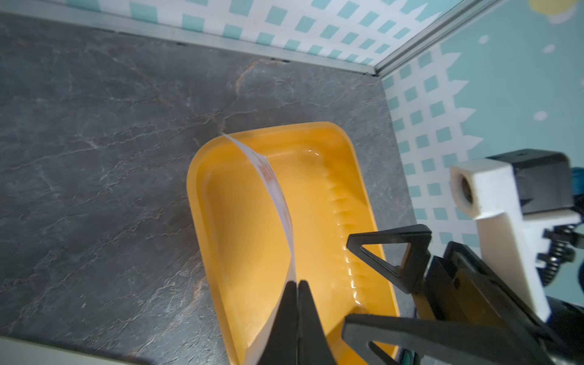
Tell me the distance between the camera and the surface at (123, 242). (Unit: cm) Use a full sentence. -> From the viewpoint of this photo, the surface at (123, 242) is 21.8cm away.
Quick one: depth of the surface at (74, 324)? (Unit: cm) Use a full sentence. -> The camera's distance to the surface at (74, 324) comes out to 19.0cm.
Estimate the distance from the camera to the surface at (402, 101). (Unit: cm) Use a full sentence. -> The picture puts the surface at (402, 101) at a depth of 56.4cm.
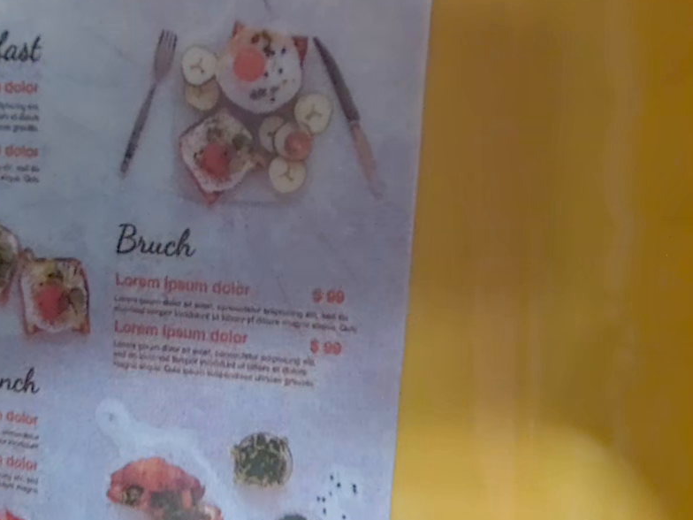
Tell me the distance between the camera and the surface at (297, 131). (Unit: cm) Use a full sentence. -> From the viewpoint of this photo, the surface at (297, 131) is 11.9cm away.
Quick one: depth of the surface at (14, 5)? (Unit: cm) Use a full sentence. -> The camera's distance to the surface at (14, 5) comes out to 11.3cm.
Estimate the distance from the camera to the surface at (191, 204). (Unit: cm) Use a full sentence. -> The picture puts the surface at (191, 204) at a depth of 11.9cm.
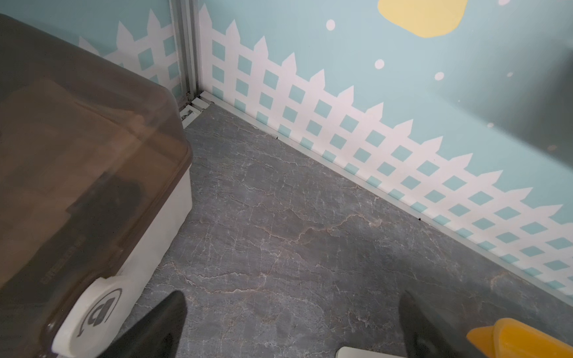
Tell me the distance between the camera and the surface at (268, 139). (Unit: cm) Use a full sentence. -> From the viewpoint of this photo, the surface at (268, 139) is 48.5cm away.
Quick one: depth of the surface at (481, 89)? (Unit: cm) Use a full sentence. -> The camera's distance to the surface at (481, 89) comes out to 32.4cm.
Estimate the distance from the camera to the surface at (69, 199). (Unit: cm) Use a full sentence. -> The picture puts the surface at (69, 199) at a depth of 13.5cm.
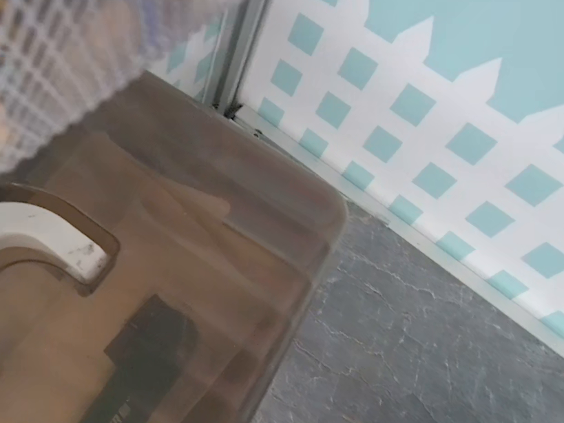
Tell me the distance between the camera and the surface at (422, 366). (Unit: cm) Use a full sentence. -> From the viewpoint of this photo, the surface at (422, 366) is 46.0cm away.
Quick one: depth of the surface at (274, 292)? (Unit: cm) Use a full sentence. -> The camera's distance to the surface at (274, 292) comes out to 19.6cm.
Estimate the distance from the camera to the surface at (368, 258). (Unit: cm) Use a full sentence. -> The picture puts the surface at (368, 258) at a depth of 50.3cm.
